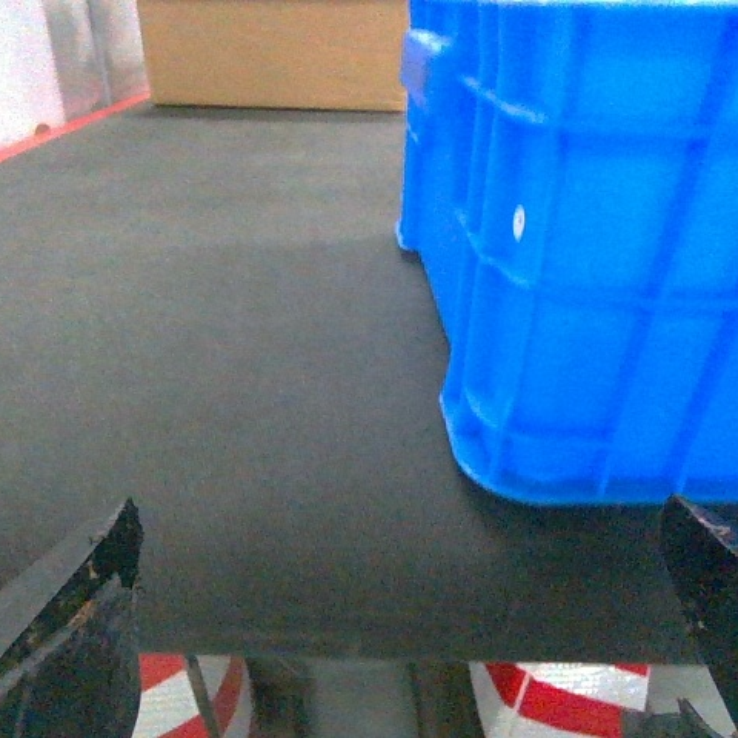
Looking through the wrist camera, the vertical separation between the gripper's forward line and the blue crate is 1.9 centimetres up.
The TCP must translate sideways to align with the blue crate, by 7.0 centimetres to the right.
